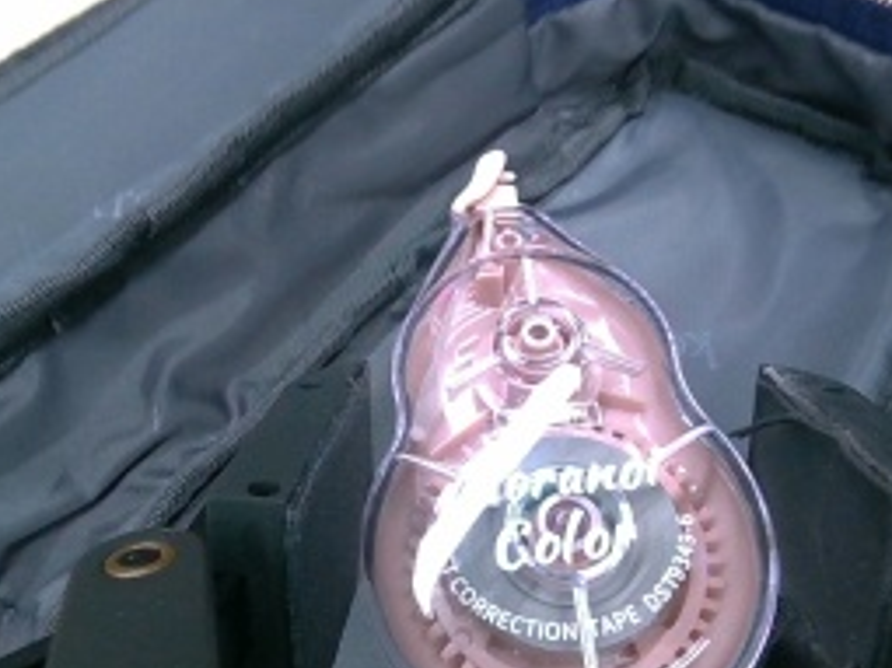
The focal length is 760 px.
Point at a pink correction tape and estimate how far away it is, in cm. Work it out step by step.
Location: (575, 568)
Edge pixels: (367, 569), (685, 391)
Span in the image = √((685 - 367)² + (569 - 391)²) = 364 px
True span ≈ 4.0 cm
Distance = focal length · true span / span in the image = 760 · 4.0 / 364 = 8.4 cm
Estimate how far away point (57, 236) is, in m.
0.131
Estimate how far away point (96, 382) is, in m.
0.135
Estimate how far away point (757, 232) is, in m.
0.168
